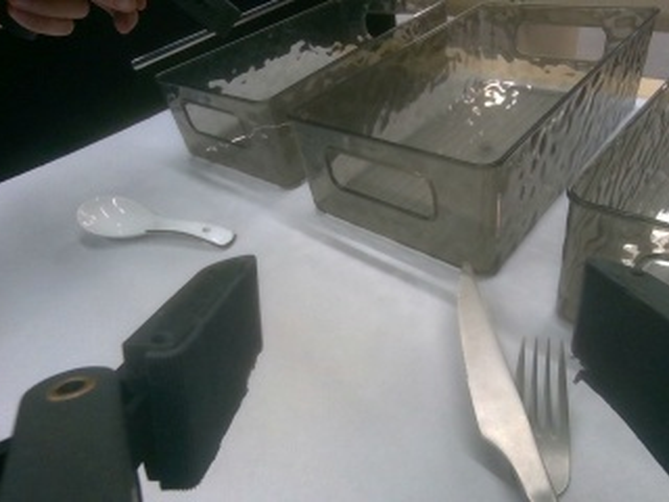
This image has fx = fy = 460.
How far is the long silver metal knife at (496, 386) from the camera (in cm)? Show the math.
True size ≈ 2.0 cm
Endpoints: (470, 397), (513, 381)
Size in the image = √((513 − 470)² + (397 − 381)²) = 46 px
Distance from the camera = focal length × true size / size in the image = 460 × 2.0 / 46 = 20.0 cm
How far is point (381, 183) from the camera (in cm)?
33.7
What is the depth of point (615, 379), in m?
0.084
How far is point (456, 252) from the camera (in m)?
0.266
